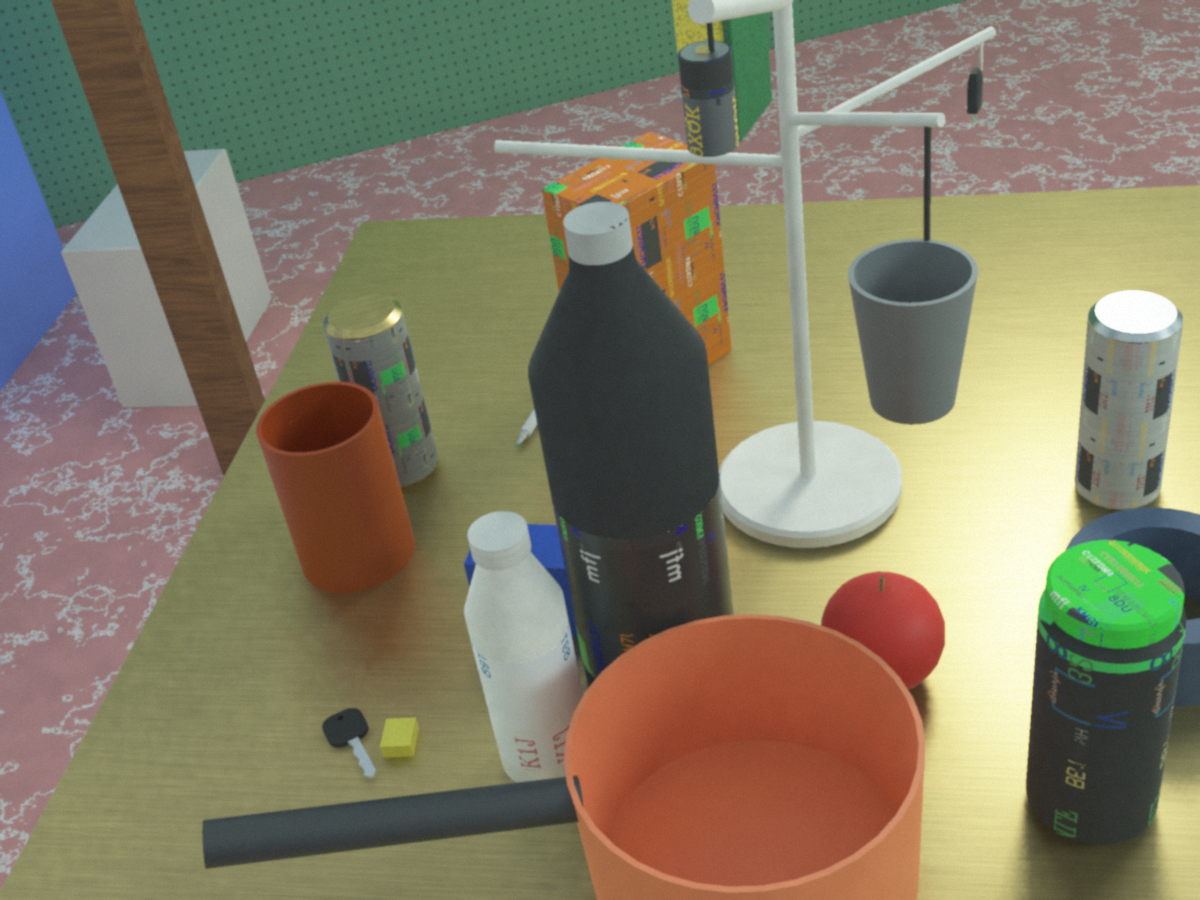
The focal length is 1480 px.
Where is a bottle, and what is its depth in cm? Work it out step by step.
Position in the image: (521, 648)
Edges: (474, 655), (571, 636)
Apparent size = √((571 - 474)² + (655 - 636)²) = 99 px
Real size ≈ 5.1 cm
Distance = focal length · real size / apparent size = 1480 · 5.1 / 99 = 76.2 cm
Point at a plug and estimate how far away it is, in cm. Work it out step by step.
Position in the image: (974, 93)
Edges: (975, 67), (975, 122)
Apparent size = 122 - 67 = 55 px
Real size ≈ 3.3 cm
Distance = focal length · real size / apparent size = 1480 · 3.3 / 55 = 88.8 cm
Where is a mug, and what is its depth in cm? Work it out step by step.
Position in the image: (337, 485)
Edges: (306, 386), (372, 586)
Apparent size = √((372 - 306)² + (586 - 386)²) = 211 px
Real size ≈ 13.7 cm
Distance = focal length · real size / apparent size = 1480 · 13.7 / 211 = 96.1 cm
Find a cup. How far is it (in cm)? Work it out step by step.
Position in the image: (913, 334)
Edges: (913, 239), (913, 424)
Apparent size = 424 - 239 = 185 px
Real size ≈ 10.0 cm
Distance = focal length · real size / apparent size = 1480 · 10.0 / 185 = 80.0 cm
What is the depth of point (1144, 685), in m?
0.67
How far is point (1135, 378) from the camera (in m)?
0.87
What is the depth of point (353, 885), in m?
0.78
